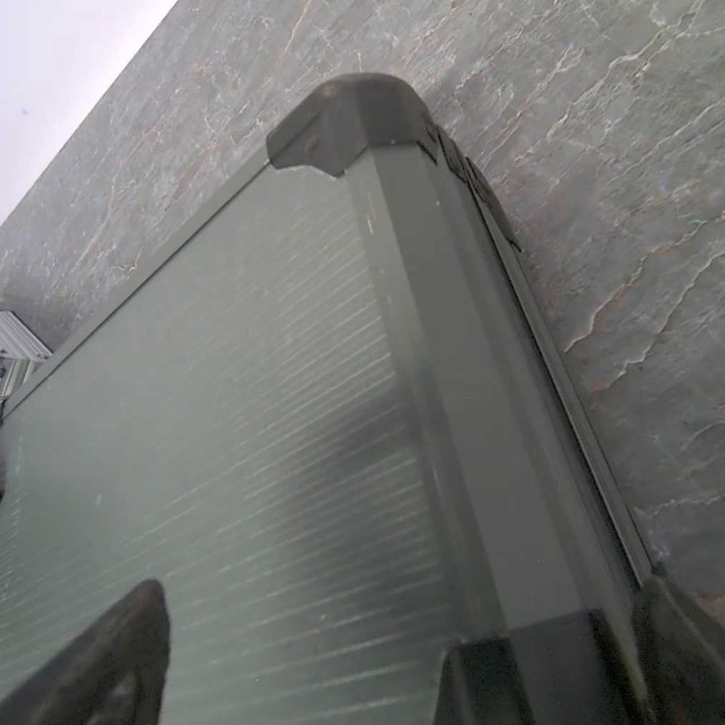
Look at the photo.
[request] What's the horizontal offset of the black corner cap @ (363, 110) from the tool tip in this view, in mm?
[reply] 12 mm left.
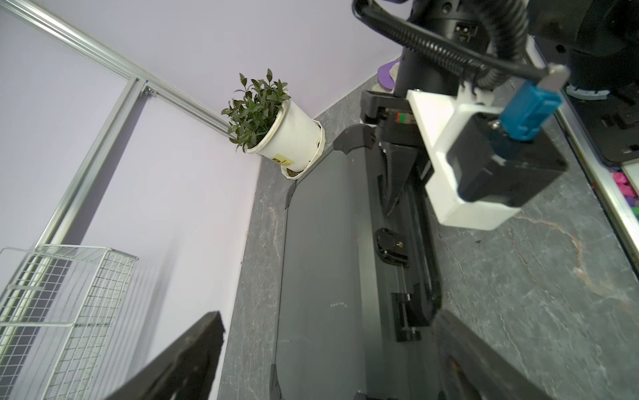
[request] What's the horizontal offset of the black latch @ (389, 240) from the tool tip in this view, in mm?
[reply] 58 mm right.
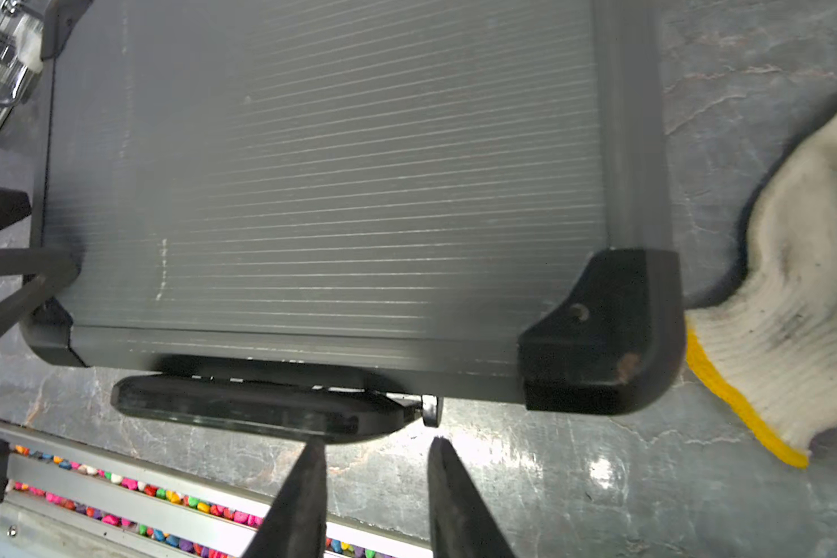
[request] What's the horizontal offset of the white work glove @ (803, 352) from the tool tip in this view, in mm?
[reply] 190 mm right.
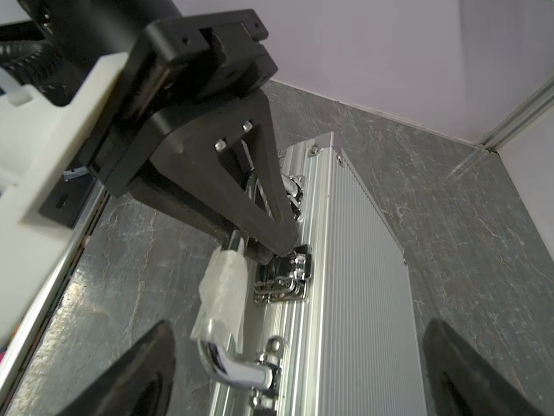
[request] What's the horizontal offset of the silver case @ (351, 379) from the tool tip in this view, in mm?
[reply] 28 mm right.
